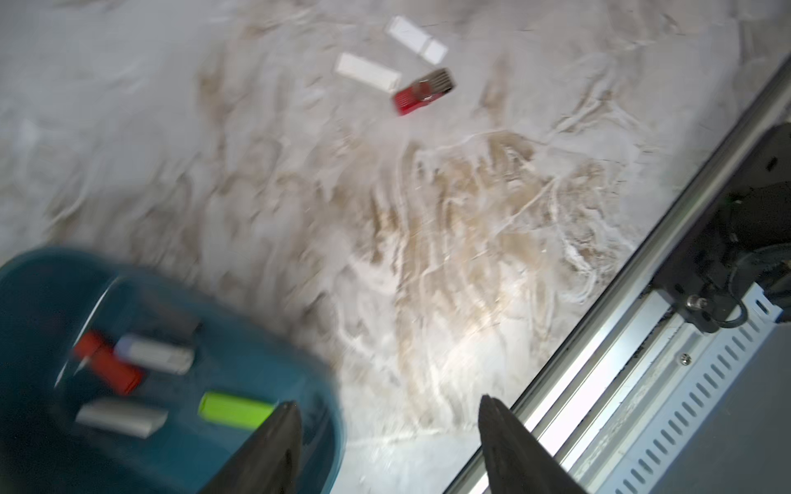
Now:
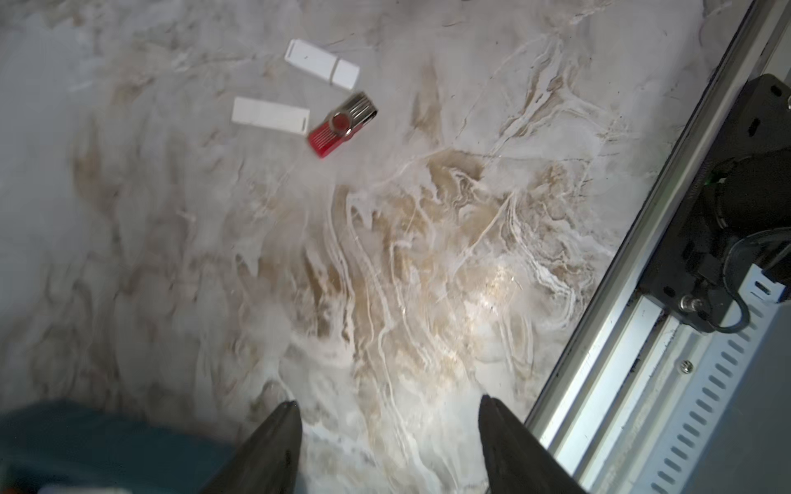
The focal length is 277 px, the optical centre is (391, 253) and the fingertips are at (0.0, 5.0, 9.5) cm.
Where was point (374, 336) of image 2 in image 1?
[418, 273]
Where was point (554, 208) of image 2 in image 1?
[589, 198]
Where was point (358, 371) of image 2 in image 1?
[399, 301]
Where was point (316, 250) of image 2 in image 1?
[382, 190]
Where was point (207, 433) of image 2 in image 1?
[263, 323]
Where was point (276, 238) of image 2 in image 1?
[352, 173]
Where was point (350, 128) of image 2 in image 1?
[430, 96]
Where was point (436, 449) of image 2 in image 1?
[454, 384]
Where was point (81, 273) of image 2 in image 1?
[188, 168]
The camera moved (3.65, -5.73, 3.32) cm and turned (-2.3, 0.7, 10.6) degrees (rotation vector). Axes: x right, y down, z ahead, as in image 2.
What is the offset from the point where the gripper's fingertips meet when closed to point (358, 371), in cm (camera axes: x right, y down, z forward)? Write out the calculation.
Match in image 1: (399, 301)
Lens distortion: small
Corrected for the turn = (399, 301) rotated by (2.3, -0.7, -10.6) degrees = (403, 288)
Shift in y = 288 - 371 = -83 px
Pixels from centre = 288 - 253 = 35 px
Depth = (focal length × move down - pixels from centre × move ahead) / shift = (277 × (-5.73) - 35 × 3.32) / (-83) = (-1587.21 - 116.2) / (-83) = -1703.41 / (-83) = 20.5 cm
Right of the camera ≈ -2.5 cm
Down from the camera ≈ 8.3 cm
Offset = (right, down, depth) - fingertips = (-2.5, 8.3, 20.5) - (0.0, 5.0, 9.5) = (-2.5, 3.3, 11.0) cm
Between the fingers? no
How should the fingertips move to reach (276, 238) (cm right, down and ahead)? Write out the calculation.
Match in image 1: (352, 173)
Lens distortion: small, but non-square pixels can throw off triangulation
Depth by eye ≈ 21.0 cm
Right of the camera = (x - centre x) × depth / focal length = (276 - 391) × 21.0 / 277 = -8.7 cm
Down from the camera = (y - centre y) × depth / focal length = (238 - 253) × 21.0 / 277 = -1.1 cm
Offset = (right, down, depth) - fingertips = (-8.7, -1.1, 21.0) - (0.0, 5.0, 9.5) = (-8.7, -6.1, 11.5) cm
Between the fingers? no
